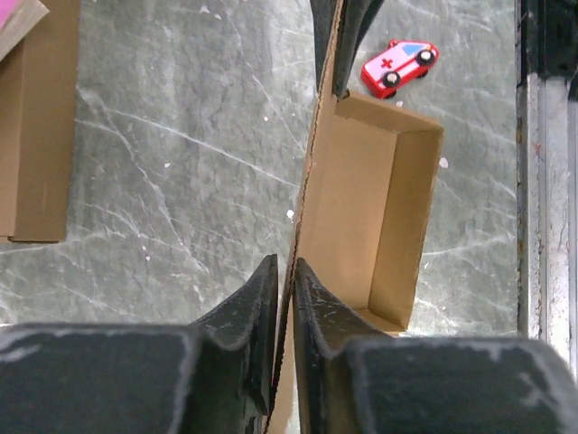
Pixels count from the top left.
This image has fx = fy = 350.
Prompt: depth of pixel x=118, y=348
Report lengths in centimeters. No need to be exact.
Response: Approximately 4 cm.

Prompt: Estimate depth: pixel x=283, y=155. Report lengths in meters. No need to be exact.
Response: Its depth is about 0.35 m.

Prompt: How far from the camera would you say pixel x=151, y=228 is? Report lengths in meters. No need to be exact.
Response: Pixel x=151, y=228 sits about 0.35 m away.

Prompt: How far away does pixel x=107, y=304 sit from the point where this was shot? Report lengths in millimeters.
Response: Approximately 343 mm.

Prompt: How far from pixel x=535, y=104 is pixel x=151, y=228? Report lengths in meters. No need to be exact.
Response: Approximately 0.40 m.

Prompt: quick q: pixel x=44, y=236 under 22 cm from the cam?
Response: no

